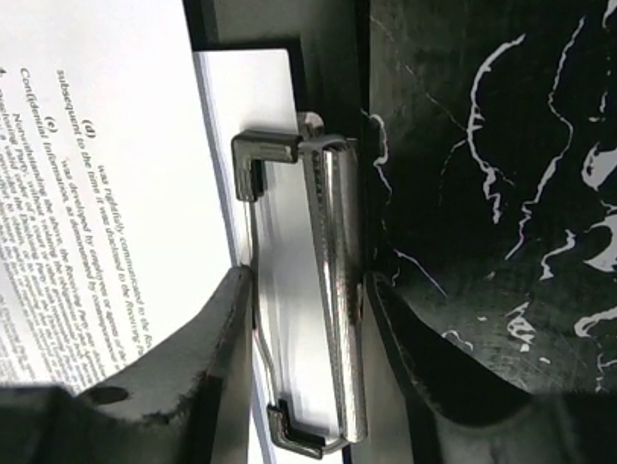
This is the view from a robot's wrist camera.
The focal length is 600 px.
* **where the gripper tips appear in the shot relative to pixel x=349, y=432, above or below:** Above
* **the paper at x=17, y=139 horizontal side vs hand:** Left
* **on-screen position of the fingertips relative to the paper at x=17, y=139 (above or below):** Below
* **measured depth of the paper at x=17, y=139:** 6.9 inches
